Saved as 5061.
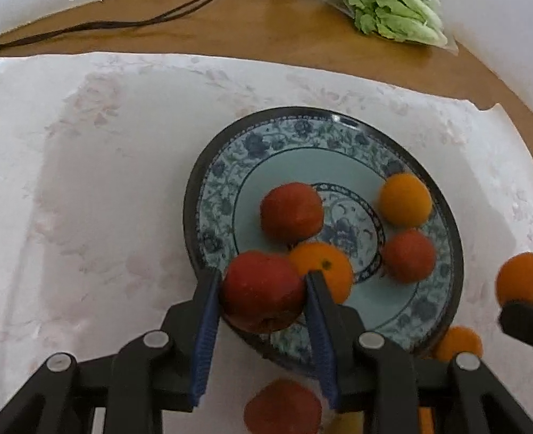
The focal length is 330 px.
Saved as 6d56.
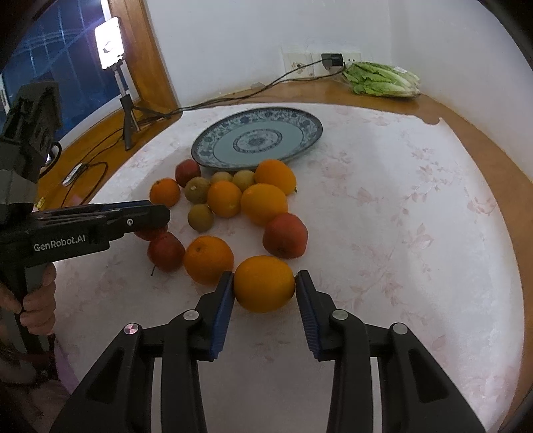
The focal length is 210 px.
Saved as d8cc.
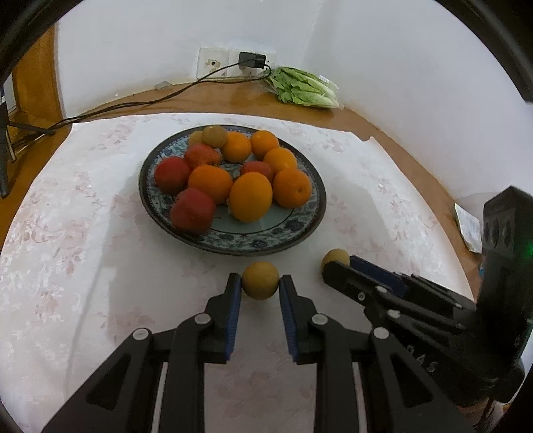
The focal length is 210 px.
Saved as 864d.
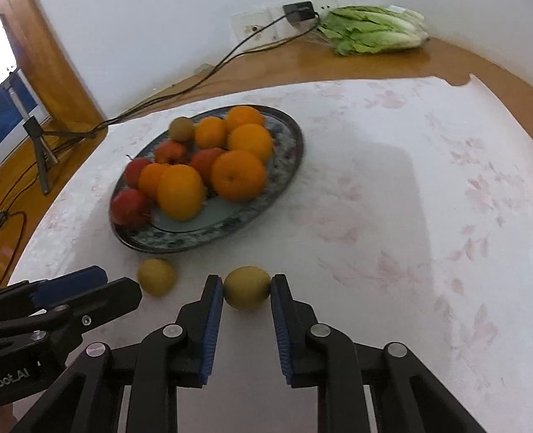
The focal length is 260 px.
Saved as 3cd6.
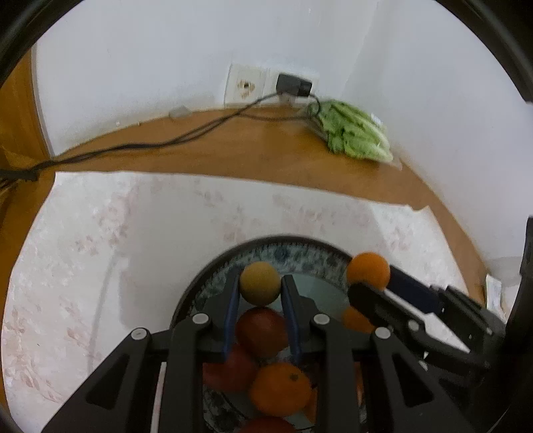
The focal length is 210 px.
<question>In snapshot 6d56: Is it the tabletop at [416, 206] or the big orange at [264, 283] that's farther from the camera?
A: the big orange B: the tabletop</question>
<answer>B</answer>
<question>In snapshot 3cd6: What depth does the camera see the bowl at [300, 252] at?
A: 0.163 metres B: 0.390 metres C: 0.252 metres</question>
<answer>A</answer>
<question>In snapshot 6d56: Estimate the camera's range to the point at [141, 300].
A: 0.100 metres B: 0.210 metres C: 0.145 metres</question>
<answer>C</answer>
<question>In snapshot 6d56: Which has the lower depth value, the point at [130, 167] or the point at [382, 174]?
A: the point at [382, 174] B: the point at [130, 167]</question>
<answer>A</answer>
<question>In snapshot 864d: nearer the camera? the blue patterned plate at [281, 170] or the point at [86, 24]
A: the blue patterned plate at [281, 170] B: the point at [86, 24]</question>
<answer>A</answer>
